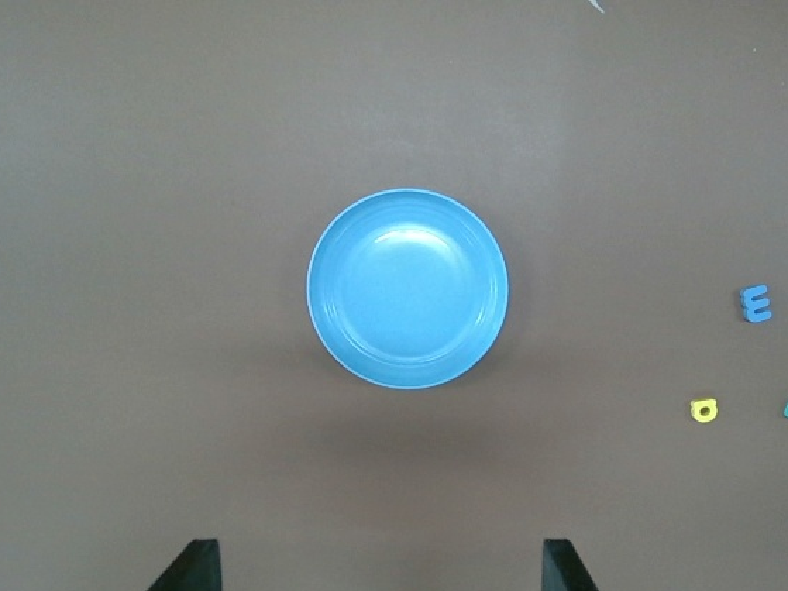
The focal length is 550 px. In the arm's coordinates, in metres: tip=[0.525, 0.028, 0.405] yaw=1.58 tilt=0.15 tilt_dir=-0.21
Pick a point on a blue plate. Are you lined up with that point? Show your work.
Blue plate: at (408, 271)
Spot straight below the gripper: (419, 313)
Error right in the image ≈ -0.011 m
Error up in the image ≈ 0.043 m
Image right, in the arm's axes = (cos(yaw), sin(yaw)) = (cos(1.58), sin(1.58)) = (-0.009, 1.000)
Image up, in the arm's axes = (-sin(yaw), cos(yaw)) = (-1.000, -0.009)
Move = error right * image right + error up * image up = -0.011 * (-0.009, 1.000) + 0.043 * (-1.000, -0.009) = (-0.043, -0.011) m
New position = tip + move = (0.525, 0.028) + (-0.043, -0.011) = (0.482, 0.017) m
Length of the move = sqrt((-0.043)^2 + (-0.011)^2) = 0.044 m
Lined up (within 0.02 m)? 0.044 >= 0.02, so no
